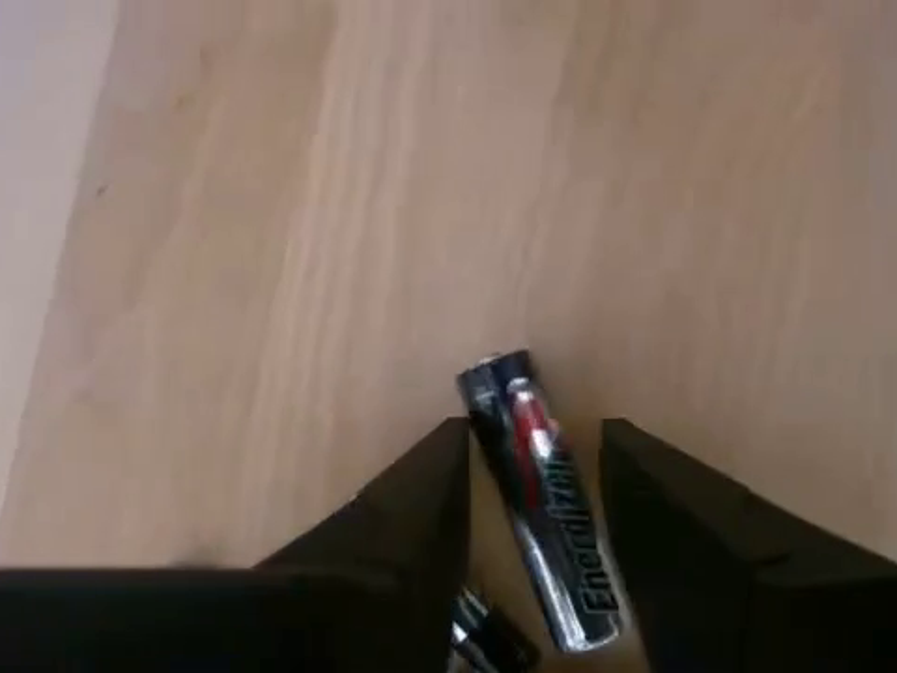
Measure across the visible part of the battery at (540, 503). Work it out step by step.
True size ≈ 1.3 cm
Edges: (509, 515), (581, 488)
Apparent size = √((581 − 509)² + (515 − 488)²) = 77 px
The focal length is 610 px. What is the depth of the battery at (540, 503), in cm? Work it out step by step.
Distance = focal length × true size / apparent size = 610 × 1.3 / 77 = 10.3 cm
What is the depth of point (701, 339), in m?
0.105
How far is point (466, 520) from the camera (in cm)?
9.2
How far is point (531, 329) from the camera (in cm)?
10.9
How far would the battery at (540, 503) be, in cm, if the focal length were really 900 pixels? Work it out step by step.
Distance = focal length × true size / apparent size = 900 × 1.3 / 77 = 15.2 cm
